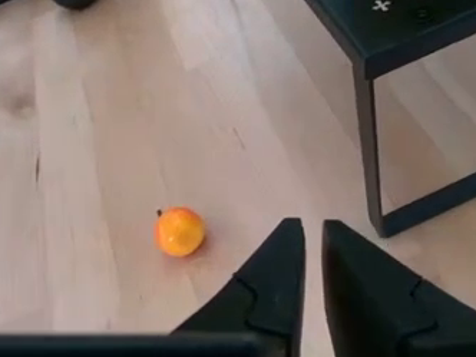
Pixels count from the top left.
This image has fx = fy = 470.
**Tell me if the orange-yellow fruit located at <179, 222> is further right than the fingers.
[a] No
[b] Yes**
[a] No

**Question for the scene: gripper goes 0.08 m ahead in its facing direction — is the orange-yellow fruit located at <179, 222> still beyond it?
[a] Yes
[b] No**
[a] Yes

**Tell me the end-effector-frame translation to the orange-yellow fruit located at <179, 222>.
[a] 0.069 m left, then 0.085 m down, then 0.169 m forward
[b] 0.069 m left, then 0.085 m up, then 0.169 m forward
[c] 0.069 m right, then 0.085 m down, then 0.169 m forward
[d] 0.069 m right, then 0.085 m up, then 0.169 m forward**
[a] 0.069 m left, then 0.085 m down, then 0.169 m forward

